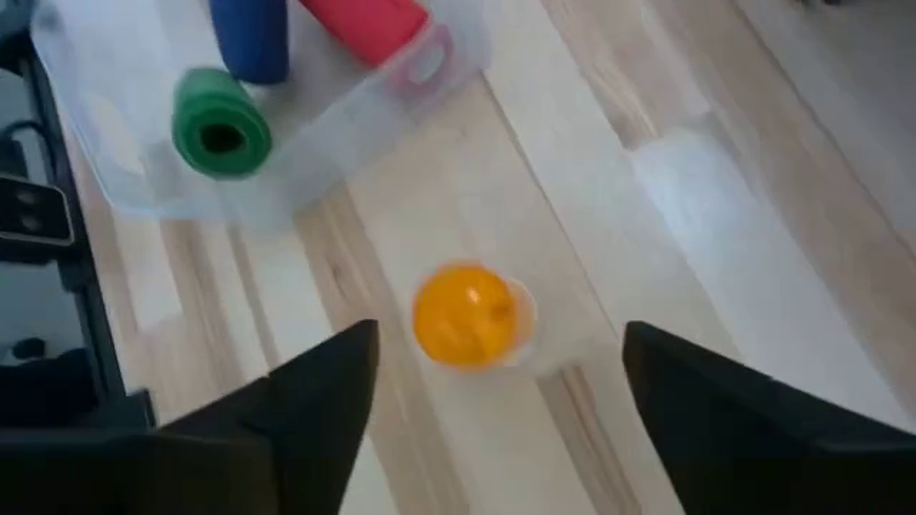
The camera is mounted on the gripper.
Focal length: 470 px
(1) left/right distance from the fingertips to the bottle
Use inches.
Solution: Left: 0.3 in
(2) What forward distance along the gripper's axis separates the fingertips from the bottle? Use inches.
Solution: ~1.6 in
